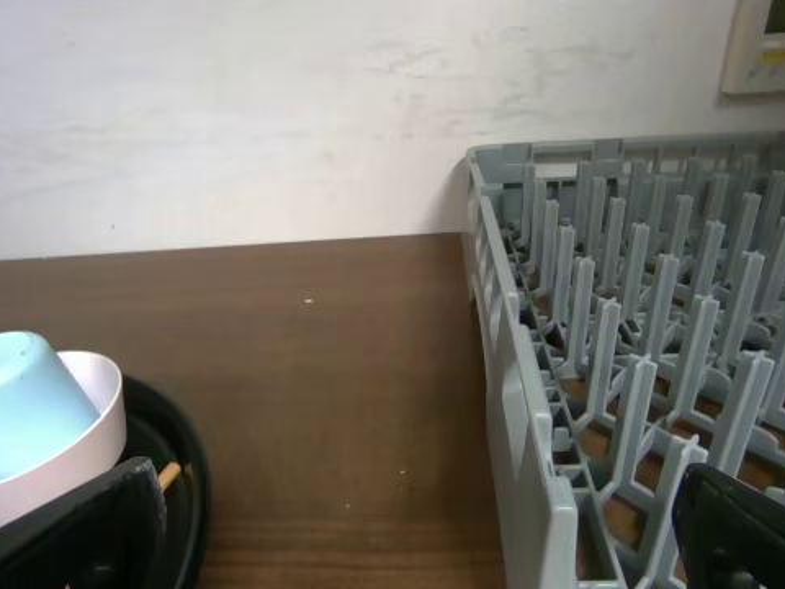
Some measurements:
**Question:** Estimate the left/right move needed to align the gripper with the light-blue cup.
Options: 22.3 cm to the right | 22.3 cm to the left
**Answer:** 22.3 cm to the left

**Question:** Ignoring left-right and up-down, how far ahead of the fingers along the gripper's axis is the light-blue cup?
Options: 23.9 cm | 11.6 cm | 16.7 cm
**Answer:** 16.7 cm

